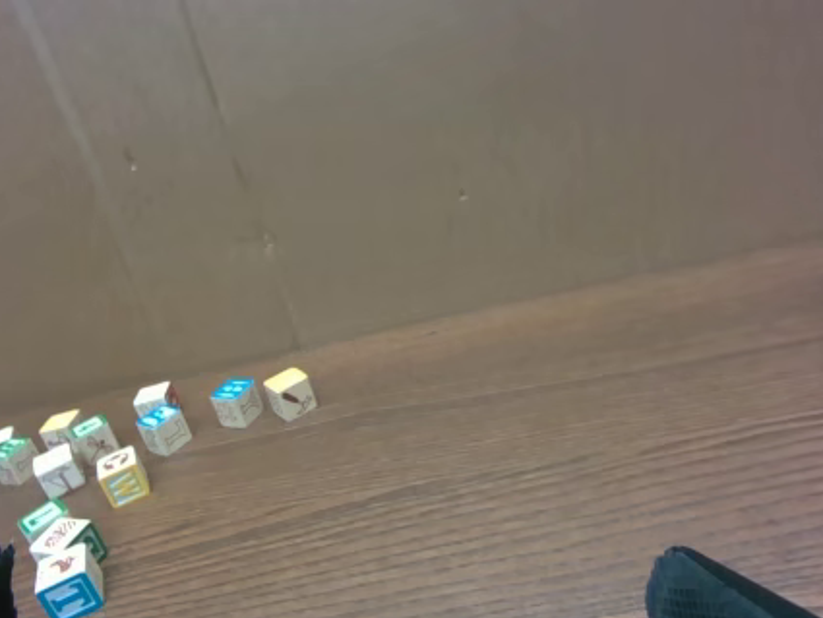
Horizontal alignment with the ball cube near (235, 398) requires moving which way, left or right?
left
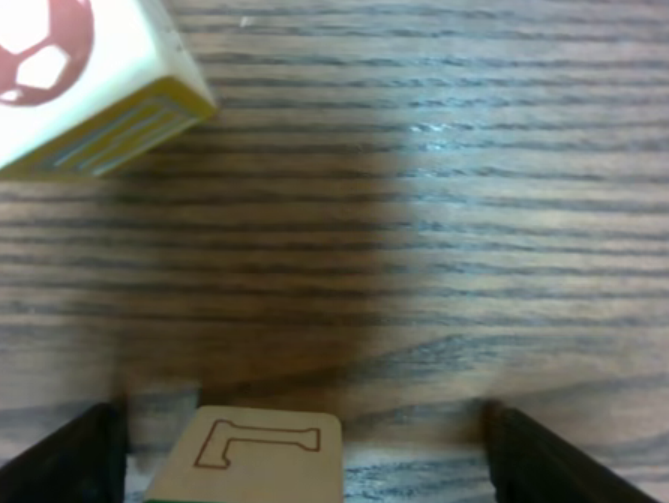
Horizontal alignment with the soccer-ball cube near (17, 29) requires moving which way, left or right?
left
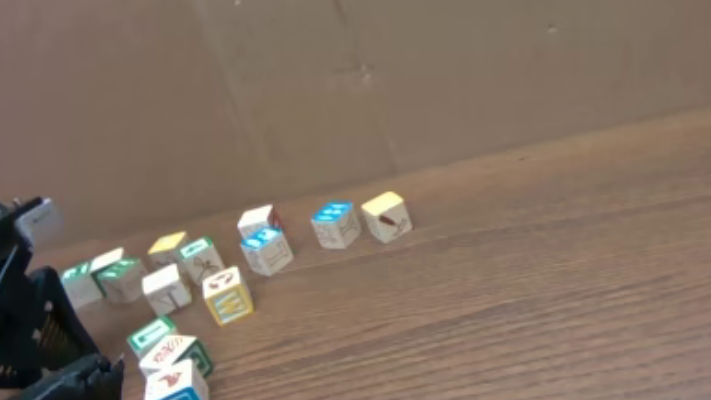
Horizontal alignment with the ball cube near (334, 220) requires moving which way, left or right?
left
